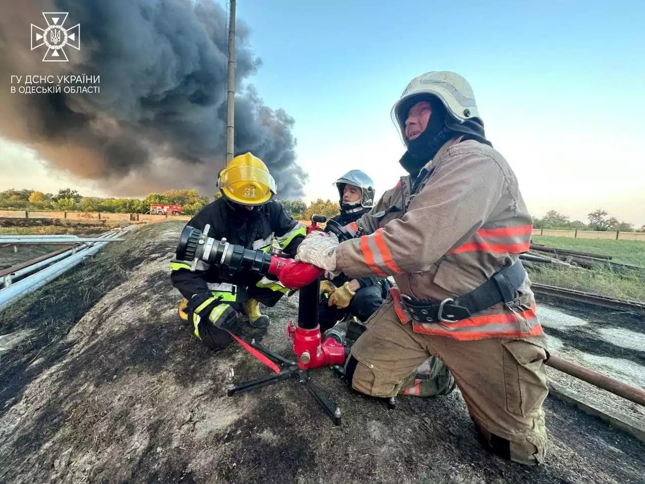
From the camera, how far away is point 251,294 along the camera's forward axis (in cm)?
331

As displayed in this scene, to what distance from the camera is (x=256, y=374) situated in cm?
233

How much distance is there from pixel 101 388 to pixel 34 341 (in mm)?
2668

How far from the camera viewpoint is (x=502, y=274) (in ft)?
5.13

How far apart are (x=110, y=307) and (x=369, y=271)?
15.2 ft

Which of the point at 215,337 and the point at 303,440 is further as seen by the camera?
the point at 215,337

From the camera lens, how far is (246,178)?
2.70 meters

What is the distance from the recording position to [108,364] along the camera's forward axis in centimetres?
280

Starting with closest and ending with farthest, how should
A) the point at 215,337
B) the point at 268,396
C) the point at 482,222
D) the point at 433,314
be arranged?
the point at 482,222, the point at 433,314, the point at 268,396, the point at 215,337

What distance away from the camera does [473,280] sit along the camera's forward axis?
1.57 metres

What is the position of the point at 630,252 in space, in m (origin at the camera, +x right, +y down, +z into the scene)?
(15.70, 0.54, 14.64)

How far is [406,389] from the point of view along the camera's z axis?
6.82 feet

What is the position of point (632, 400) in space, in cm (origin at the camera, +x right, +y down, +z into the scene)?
(194, 99, 180)

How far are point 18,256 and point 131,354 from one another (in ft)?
34.4

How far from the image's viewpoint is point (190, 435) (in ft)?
5.98

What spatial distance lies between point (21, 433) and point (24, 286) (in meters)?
3.06

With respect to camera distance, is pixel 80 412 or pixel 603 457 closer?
pixel 603 457

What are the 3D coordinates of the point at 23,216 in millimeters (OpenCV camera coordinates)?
(-20994, -1769, 20172)

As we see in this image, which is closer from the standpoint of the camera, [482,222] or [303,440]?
[482,222]

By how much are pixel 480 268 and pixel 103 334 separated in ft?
13.7

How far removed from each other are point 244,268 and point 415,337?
122 centimetres

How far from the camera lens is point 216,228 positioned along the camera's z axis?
9.16 feet

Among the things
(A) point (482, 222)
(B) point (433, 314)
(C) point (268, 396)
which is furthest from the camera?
(C) point (268, 396)
